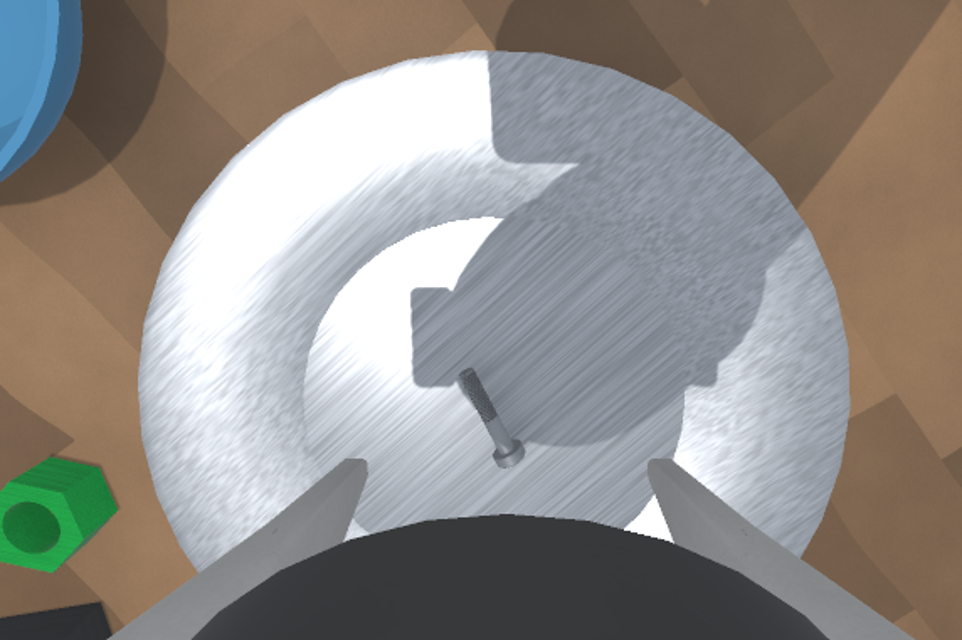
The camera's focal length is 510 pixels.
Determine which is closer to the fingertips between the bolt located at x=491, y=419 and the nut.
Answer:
bolt
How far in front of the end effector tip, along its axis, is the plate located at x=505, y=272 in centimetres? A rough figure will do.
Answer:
6
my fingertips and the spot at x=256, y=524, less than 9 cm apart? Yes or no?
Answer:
no
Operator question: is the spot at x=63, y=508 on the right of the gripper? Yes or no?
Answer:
no
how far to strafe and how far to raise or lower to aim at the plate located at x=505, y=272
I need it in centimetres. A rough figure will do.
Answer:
0 left, then 4 up
